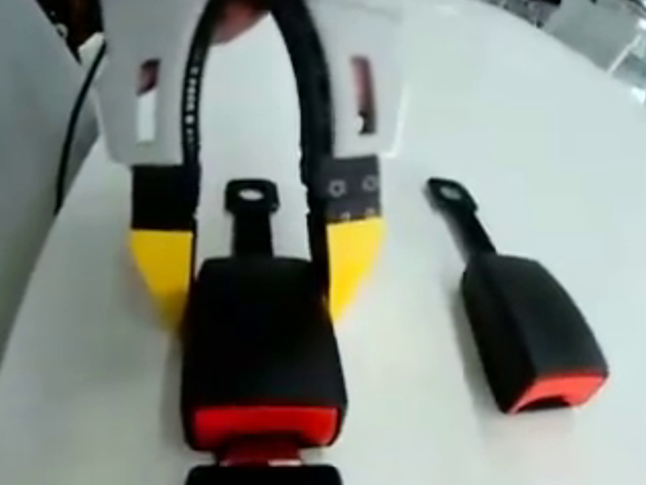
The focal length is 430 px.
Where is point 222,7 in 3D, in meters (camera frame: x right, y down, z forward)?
(-0.028, -0.078, 0.121)

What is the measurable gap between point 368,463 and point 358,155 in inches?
4.12

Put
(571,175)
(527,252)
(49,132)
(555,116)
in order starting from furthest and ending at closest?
(555,116) > (571,175) > (49,132) > (527,252)

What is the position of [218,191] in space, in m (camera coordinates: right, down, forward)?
(-0.056, -0.029, 0.230)

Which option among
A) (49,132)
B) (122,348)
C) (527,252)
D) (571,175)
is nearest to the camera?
(122,348)

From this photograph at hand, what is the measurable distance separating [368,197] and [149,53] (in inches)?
3.35

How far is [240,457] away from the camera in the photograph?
11.1cm

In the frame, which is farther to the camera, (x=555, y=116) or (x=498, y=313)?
(x=555, y=116)

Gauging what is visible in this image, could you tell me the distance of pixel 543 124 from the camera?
16.72 inches

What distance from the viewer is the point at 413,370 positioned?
164mm

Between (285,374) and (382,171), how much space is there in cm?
17.9

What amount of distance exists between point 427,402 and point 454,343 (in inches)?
1.33

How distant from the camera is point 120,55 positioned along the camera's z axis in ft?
0.356

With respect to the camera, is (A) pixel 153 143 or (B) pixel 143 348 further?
(B) pixel 143 348

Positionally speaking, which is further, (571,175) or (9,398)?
(571,175)

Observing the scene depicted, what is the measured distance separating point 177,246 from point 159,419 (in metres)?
0.061

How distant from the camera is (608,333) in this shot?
0.204 m

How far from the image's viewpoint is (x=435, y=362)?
6.66 inches

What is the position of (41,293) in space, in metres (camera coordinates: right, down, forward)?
(-0.126, 0.017, 0.163)

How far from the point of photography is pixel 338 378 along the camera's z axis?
0.124m

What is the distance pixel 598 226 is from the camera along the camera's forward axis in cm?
28.7

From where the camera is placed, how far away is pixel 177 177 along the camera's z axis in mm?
129

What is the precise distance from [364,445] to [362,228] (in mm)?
76
